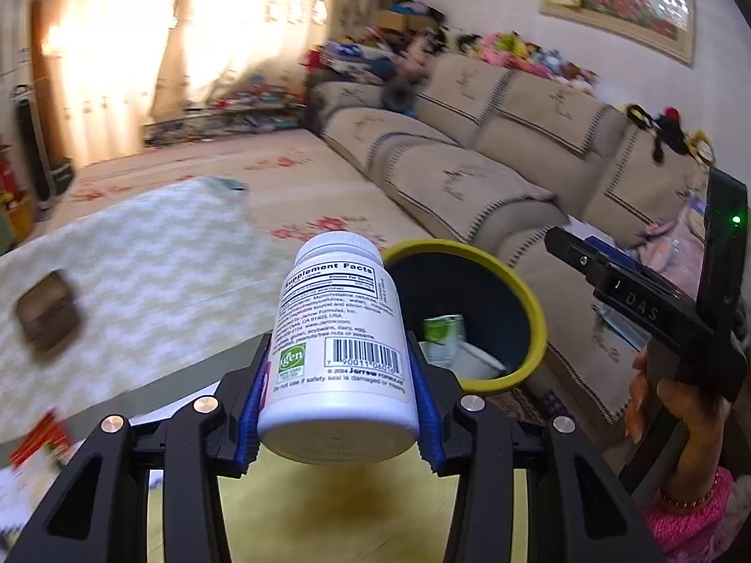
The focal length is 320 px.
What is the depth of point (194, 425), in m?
0.064
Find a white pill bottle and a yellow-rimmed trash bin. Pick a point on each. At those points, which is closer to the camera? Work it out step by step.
White pill bottle: pixel (337, 400), depth ≈ 7.1 cm
Yellow-rimmed trash bin: pixel (439, 277), depth ≈ 45.1 cm
Depths: 7.1 < 45.1
Closer to the camera: white pill bottle
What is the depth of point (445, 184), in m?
1.177
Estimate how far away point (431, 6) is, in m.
1.904
